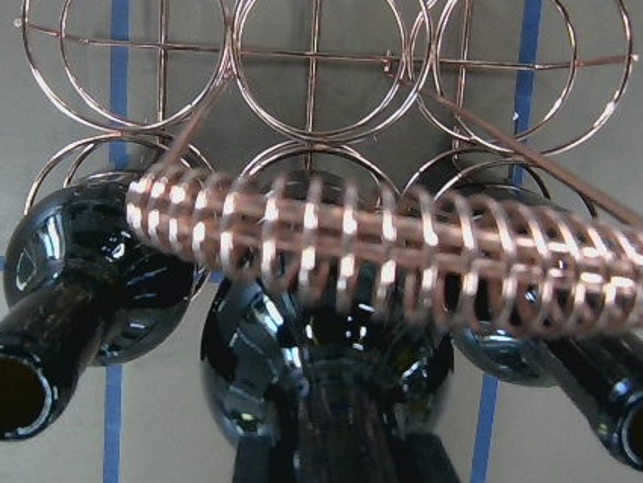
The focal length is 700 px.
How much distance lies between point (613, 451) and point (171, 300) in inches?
6.09

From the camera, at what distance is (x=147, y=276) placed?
0.816 ft

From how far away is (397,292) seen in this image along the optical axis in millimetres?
105

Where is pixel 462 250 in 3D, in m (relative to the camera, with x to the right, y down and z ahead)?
(0.020, 0.001, 0.099)

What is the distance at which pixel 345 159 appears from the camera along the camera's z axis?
416 millimetres

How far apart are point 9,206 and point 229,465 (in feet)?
0.703

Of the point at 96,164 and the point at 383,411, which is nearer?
the point at 383,411

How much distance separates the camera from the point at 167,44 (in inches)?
15.57

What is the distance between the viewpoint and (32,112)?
40.2 cm

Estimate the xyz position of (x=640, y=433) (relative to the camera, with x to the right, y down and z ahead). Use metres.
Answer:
(0.082, 0.050, 0.186)

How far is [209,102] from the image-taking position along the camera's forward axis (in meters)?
0.356

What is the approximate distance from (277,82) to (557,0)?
0.520 ft

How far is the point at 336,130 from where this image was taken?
0.411 meters

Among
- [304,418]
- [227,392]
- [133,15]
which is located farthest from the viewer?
[133,15]

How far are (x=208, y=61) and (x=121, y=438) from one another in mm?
245

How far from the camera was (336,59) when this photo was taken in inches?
15.92

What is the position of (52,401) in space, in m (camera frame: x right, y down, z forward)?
(-0.066, 0.039, 0.171)

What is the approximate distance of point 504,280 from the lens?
0.100m

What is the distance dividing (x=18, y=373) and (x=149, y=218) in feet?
0.292

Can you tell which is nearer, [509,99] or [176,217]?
[176,217]

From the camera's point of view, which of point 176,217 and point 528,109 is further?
point 528,109

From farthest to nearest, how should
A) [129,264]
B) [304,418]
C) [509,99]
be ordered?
[509,99]
[129,264]
[304,418]

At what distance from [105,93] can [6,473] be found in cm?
25.4
